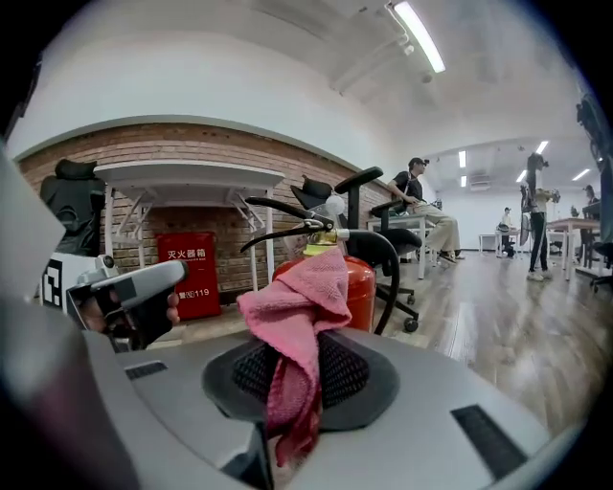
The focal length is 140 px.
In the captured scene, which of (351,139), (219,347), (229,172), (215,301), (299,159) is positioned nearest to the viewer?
(219,347)

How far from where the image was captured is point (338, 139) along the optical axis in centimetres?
148.5

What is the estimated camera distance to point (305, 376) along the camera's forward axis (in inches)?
2.94

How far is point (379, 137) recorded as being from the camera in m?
2.07

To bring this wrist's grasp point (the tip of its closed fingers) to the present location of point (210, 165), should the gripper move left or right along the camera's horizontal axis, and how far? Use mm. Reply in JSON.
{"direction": "left", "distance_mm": 335}

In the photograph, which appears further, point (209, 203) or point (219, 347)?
point (209, 203)

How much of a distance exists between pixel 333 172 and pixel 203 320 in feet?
6.06

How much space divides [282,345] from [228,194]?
81.0cm

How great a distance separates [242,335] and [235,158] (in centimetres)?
130.8

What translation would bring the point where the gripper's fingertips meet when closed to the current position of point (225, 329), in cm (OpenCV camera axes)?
(-40.0, 36.7, 53.7)

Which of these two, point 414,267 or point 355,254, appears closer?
point 355,254

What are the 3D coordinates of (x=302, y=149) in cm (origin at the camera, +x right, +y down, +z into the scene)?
(-1.9, -103.2, 133.2)

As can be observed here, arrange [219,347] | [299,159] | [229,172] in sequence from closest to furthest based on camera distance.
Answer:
[219,347] < [229,172] < [299,159]

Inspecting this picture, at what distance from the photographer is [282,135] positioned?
3.615ft

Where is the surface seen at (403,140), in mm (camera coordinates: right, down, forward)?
(2198, -2405, 2375)

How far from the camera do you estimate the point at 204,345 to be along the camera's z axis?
6.1cm

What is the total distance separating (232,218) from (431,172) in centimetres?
477.3

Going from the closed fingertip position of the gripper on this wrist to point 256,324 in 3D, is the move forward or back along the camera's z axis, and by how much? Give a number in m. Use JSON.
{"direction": "back", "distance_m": 0.025}

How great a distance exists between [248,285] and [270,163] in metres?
1.06

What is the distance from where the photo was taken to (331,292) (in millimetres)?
94

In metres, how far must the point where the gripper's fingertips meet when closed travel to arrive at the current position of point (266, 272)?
1.12

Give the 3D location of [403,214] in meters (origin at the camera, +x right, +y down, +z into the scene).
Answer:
(1.248, -0.429, 1.583)

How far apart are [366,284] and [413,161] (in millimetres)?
2317

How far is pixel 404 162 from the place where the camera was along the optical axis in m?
2.69

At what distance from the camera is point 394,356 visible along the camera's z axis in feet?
0.17

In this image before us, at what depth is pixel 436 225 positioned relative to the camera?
1.31 m
